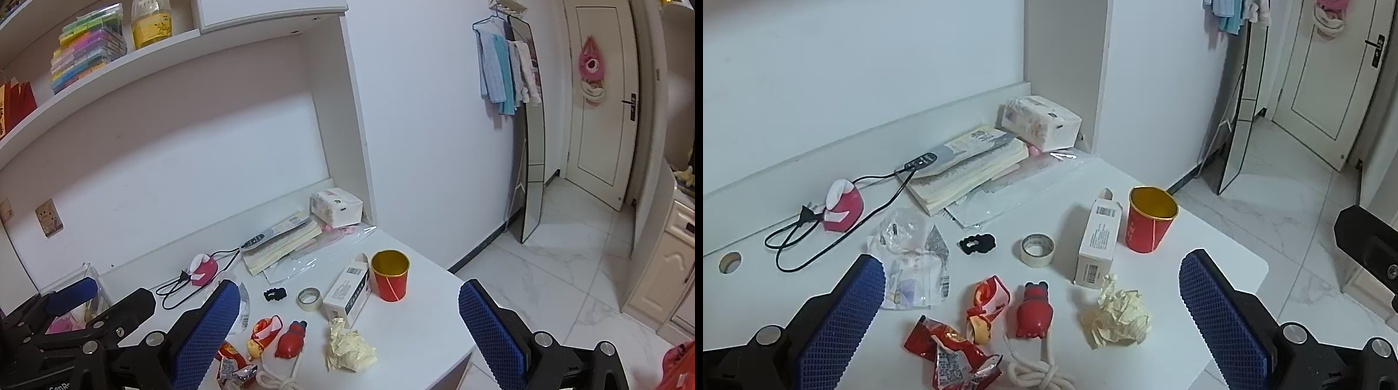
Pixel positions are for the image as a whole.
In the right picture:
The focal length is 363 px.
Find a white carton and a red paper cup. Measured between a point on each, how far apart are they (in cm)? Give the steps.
White carton: pixel (1096, 243), depth ≈ 43.6 cm
Red paper cup: pixel (1149, 219), depth ≈ 45.3 cm
Difference across the image ≈ 7.9 cm
Depth difference = 45.3 - 43.6 = 1.7 cm
Straight-line distance = sqrt(difference across the image^2 + depth difference^2) = sqrt(7.9^2 + 1.7^2) = 8.1 cm
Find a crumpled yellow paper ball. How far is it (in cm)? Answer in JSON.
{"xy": [1117, 314], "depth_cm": 35.8}
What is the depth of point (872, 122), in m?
0.580
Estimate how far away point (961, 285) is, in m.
0.449
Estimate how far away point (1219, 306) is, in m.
0.081
